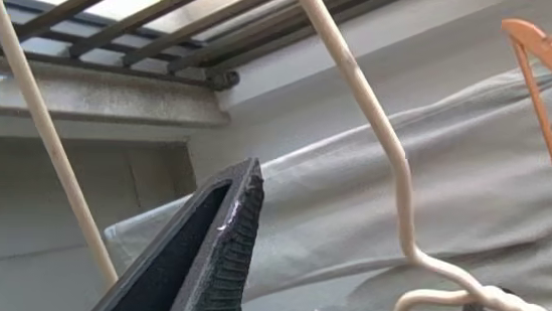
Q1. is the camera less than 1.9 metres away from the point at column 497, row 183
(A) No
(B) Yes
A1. B

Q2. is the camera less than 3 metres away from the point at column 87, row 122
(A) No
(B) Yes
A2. B

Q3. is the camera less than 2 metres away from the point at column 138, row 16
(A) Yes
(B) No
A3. A

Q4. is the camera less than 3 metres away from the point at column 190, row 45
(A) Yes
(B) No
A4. A

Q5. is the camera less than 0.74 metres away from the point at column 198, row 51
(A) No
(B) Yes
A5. A

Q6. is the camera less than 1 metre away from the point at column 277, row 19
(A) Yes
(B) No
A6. B

